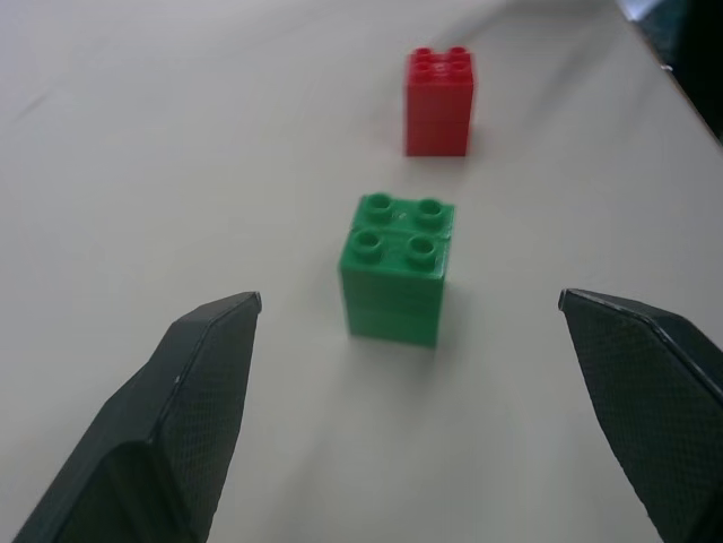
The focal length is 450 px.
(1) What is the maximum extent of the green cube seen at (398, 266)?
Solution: Around 4.8 centimeters
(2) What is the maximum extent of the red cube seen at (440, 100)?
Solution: Around 4.7 centimeters
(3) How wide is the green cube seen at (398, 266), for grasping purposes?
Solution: Around 3.1 centimeters
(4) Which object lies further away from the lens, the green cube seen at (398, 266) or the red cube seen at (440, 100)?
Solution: The red cube
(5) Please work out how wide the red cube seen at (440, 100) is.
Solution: Around 2.9 centimeters
